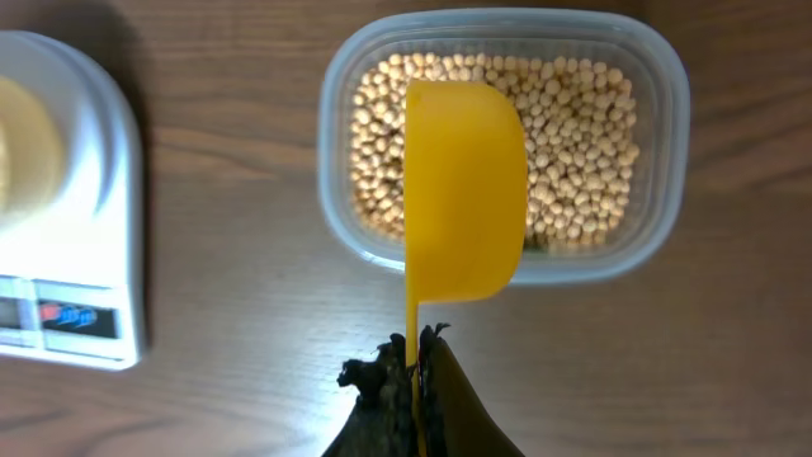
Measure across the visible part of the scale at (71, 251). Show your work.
Physical size ~ 21.3 cm
Edge pixels: (72, 48), (72, 363)
Apparent size = 363 - 48 = 315 px
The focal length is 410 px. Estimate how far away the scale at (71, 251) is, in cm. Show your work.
Distance = focal length * physical size / apparent size = 410 * 21.3 / 315 = 27.7 cm
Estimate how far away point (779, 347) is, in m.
0.24
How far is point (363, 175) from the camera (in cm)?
20.7
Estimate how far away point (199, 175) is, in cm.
27.8
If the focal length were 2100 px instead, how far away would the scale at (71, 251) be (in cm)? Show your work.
Distance = focal length * physical size / apparent size = 2100 * 21.3 / 315 = 142.0 cm
